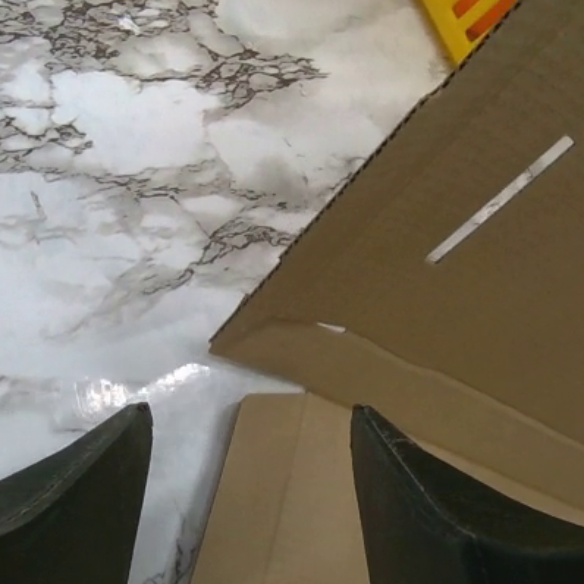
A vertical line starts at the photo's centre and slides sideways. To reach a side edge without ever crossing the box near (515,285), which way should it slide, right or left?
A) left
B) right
A
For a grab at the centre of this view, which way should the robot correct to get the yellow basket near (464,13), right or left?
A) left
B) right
B
